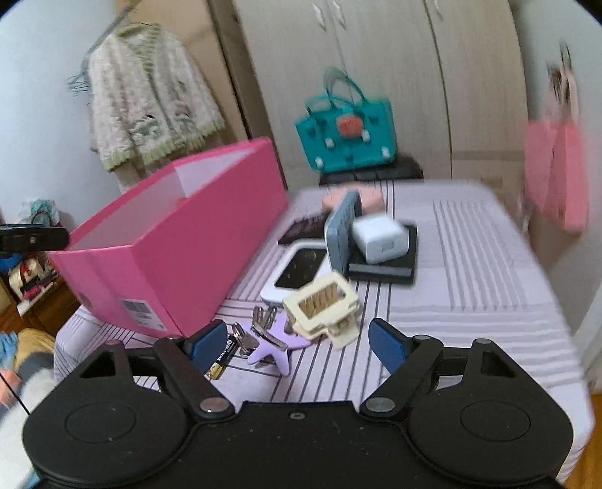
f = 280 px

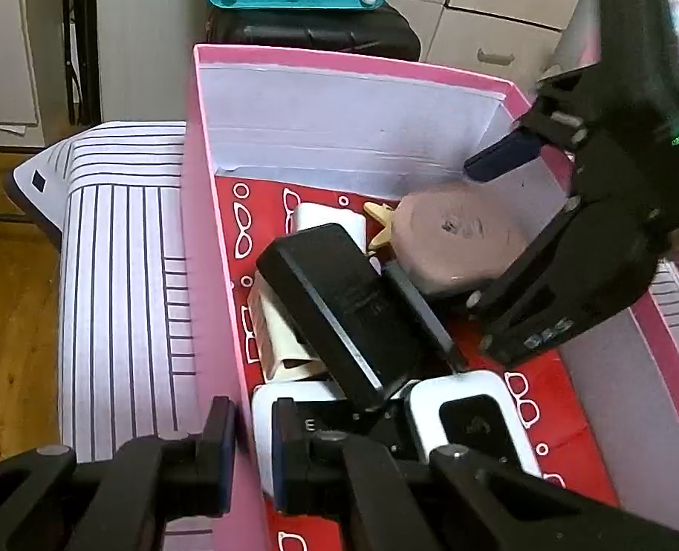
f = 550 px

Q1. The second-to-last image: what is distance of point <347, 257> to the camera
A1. Around 0.264 metres

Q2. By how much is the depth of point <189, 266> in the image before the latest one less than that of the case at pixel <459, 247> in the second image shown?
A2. 0.067 metres

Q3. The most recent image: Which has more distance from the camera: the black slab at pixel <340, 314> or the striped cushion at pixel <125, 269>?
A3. The striped cushion

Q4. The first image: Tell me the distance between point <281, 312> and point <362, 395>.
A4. Around 0.114 metres

